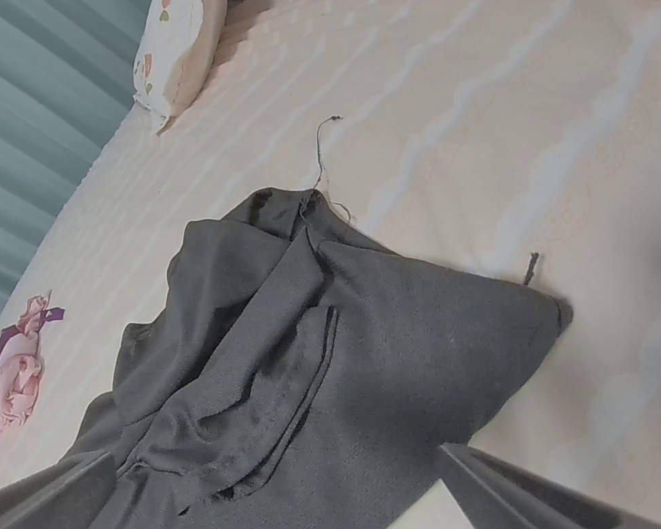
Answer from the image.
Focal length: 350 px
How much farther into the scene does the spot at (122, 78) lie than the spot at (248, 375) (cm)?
106.2 centimetres
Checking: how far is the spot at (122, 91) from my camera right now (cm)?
125.8 centimetres
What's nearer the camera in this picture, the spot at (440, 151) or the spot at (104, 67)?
The spot at (440, 151)
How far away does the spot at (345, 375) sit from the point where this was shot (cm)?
14.1 centimetres
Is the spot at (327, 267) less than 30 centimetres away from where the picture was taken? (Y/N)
Y
